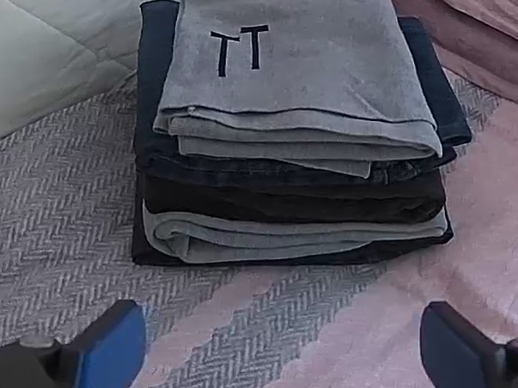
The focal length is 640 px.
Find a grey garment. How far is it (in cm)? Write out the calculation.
Location: (270, 56)
Edges: (174, 54), (419, 86)
Apparent size = sqrt((419 - 174)^2 + (86 - 54)^2) = 247 px
Physical size: about 23.4 cm
Depth = focal length * physical size / apparent size = 640 * 23.4 / 247 = 60.6 cm
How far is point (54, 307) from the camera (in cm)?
54.9
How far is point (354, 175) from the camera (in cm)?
56.7
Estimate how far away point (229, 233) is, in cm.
58.6
